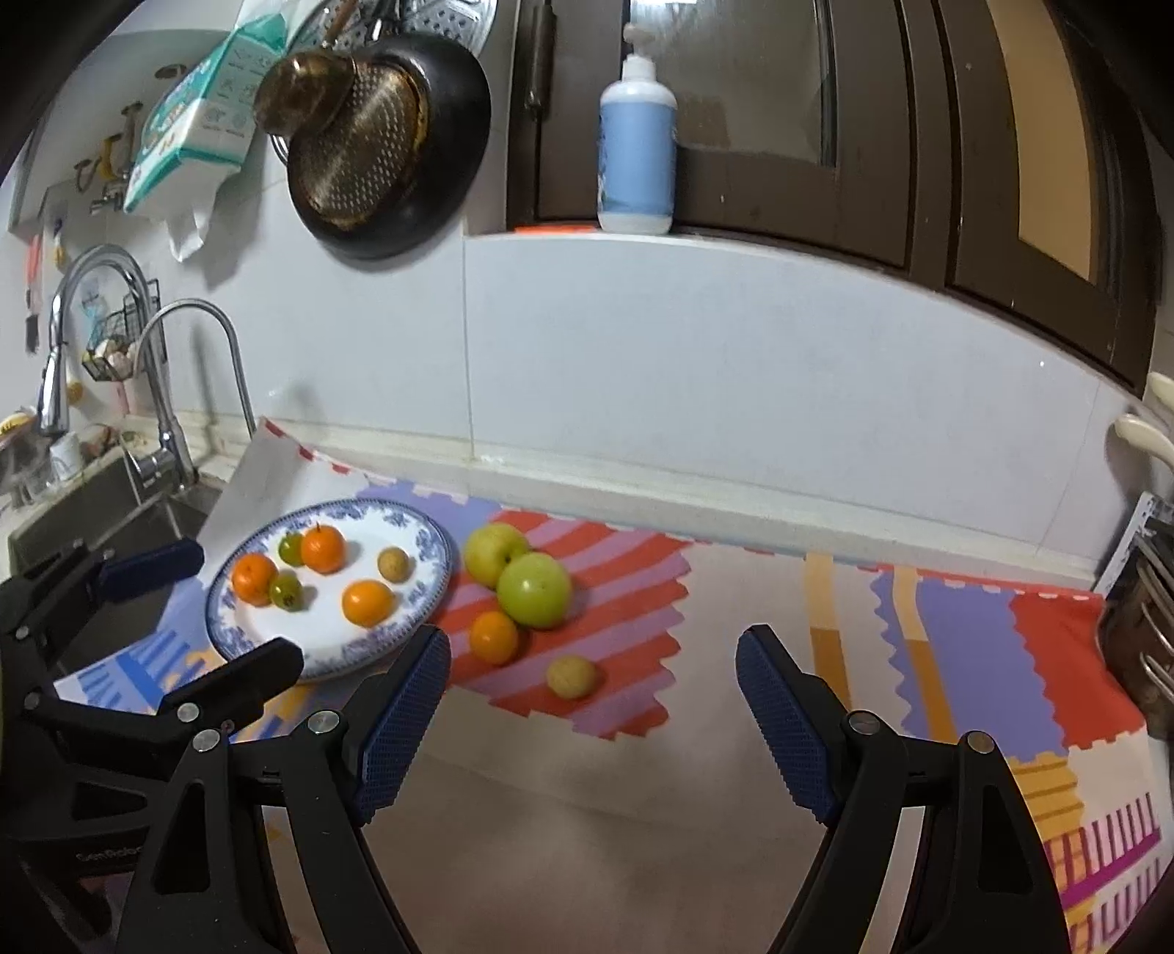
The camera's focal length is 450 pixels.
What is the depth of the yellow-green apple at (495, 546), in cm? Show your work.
Physical span ≈ 4.7 cm
Endpoints: (470, 575), (513, 527)
Apparent span = sqrt((513 - 470)^2 + (575 - 527)^2) = 64 px
Depth = focal length * physical span / apparent span = 450 * 4.7 / 64 = 33.0 cm
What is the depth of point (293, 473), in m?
0.410
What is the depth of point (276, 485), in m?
0.392
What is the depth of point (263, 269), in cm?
36.6
